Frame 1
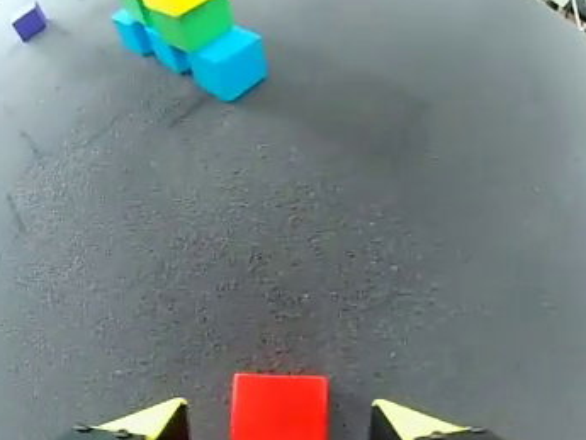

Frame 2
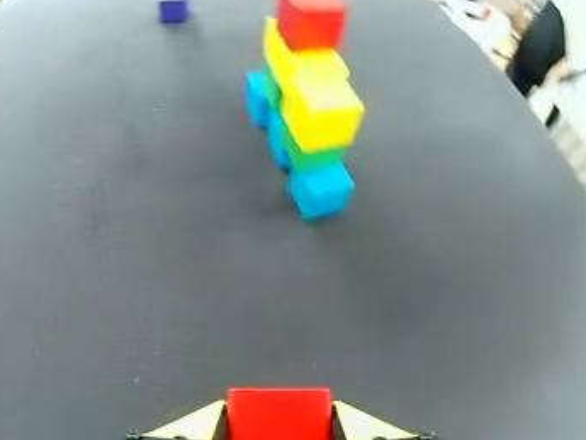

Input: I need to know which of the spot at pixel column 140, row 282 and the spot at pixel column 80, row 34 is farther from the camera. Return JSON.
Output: {"result": "spot at pixel column 80, row 34"}
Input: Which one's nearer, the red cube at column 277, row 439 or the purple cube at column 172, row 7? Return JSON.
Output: {"result": "red cube"}
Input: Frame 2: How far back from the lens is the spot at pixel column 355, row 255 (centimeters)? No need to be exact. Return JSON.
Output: {"result_cm": 24}
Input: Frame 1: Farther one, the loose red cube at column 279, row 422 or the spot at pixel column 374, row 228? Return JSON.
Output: {"result": "spot at pixel column 374, row 228"}
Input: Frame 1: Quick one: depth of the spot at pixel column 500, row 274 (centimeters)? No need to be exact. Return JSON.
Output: {"result_cm": 14}
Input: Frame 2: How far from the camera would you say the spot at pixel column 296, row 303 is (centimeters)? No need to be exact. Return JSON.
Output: {"result_cm": 22}
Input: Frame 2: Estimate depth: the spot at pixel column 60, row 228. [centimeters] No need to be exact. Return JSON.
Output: {"result_cm": 21}
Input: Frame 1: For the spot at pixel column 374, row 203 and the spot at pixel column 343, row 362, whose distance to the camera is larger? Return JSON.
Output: {"result": "spot at pixel column 374, row 203"}
